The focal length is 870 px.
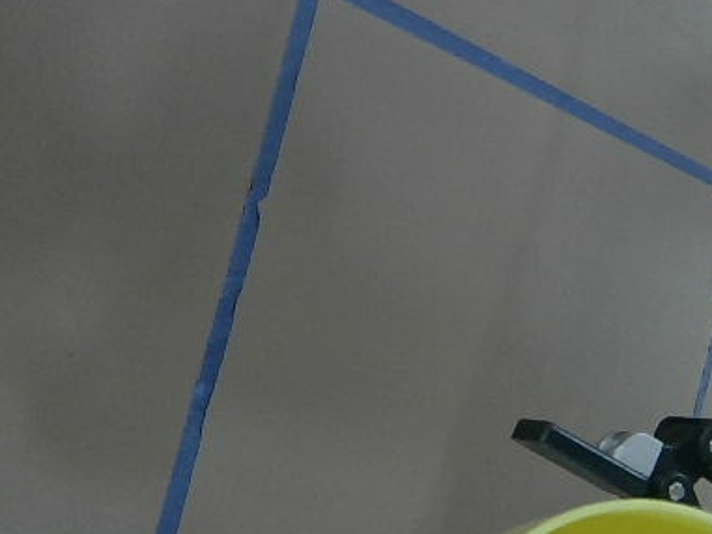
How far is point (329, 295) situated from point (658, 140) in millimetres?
260

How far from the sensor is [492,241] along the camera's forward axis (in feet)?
1.508

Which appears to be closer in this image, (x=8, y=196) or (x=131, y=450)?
(x=8, y=196)

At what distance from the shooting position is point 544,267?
0.488 m

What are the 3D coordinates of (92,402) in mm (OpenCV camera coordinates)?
(-101, 52, 337)

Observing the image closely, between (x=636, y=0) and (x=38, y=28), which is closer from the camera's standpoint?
(x=38, y=28)

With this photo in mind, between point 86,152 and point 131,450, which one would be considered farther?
point 131,450

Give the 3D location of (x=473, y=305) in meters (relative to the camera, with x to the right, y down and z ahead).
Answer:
(0.062, 0.020, 0.457)

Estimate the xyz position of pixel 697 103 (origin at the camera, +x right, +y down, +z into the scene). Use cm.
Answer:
(22.2, -10.6, 55.6)

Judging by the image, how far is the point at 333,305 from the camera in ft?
1.317

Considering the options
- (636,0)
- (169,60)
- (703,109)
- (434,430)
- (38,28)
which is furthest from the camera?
(703,109)

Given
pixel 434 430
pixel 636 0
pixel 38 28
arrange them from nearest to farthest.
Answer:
pixel 38 28, pixel 434 430, pixel 636 0

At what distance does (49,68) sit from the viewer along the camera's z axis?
30.9cm

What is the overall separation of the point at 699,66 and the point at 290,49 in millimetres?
312

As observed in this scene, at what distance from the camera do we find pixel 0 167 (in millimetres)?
304

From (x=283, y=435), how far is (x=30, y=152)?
166 mm

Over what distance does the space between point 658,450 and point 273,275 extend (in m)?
0.172

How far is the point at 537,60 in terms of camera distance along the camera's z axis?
0.460 meters

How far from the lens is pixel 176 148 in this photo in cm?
34.3

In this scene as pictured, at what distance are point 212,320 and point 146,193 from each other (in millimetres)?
61

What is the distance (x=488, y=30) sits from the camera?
436mm

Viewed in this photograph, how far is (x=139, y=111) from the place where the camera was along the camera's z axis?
0.332 m

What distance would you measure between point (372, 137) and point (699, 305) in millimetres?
309
